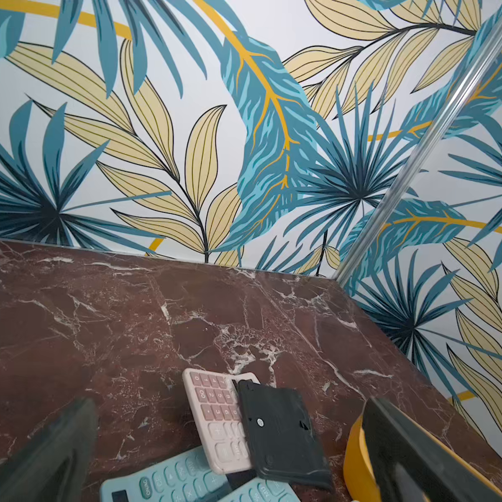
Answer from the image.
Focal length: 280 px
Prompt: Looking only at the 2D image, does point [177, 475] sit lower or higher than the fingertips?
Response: Lower

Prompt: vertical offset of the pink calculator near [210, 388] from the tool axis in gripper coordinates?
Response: Down by 23.9cm

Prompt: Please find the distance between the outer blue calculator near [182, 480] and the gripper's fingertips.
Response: About 28.4cm

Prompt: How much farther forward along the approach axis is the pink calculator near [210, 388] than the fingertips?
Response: About 19.8cm

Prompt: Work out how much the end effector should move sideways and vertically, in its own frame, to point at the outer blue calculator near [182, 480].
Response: Left by 4.9cm / down by 26.0cm

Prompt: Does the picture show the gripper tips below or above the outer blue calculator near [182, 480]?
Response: Above

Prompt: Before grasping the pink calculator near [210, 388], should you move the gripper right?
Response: No

